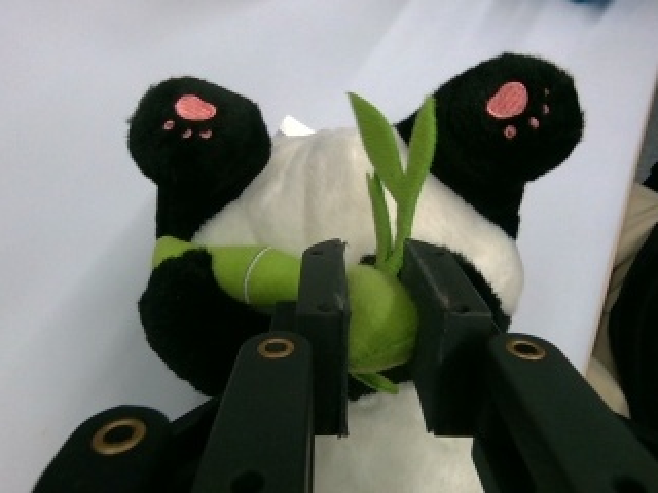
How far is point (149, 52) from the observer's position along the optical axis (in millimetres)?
323

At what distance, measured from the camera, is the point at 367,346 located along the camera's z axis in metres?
0.09

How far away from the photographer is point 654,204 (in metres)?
0.46

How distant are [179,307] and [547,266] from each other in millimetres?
247

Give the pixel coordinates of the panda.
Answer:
(309, 185)

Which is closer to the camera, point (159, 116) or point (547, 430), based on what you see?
point (547, 430)

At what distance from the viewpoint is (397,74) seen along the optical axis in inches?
13.44

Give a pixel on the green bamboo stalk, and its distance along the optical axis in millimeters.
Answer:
(375, 327), 92 millimeters

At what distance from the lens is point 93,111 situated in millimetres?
297

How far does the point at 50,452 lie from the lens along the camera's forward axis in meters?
0.22

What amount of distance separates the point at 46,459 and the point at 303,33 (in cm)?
32.1

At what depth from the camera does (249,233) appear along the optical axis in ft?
0.46

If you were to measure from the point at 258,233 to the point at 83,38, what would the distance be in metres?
0.28

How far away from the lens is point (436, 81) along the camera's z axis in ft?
1.13

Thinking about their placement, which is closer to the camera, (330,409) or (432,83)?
(330,409)

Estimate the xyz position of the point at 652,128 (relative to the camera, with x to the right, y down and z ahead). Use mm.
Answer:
(985, -360, 1337)

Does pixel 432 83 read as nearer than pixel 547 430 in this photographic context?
No

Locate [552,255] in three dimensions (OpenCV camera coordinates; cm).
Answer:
(14.8, 0.6, 29.4)

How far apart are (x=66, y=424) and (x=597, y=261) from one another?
1.080 feet
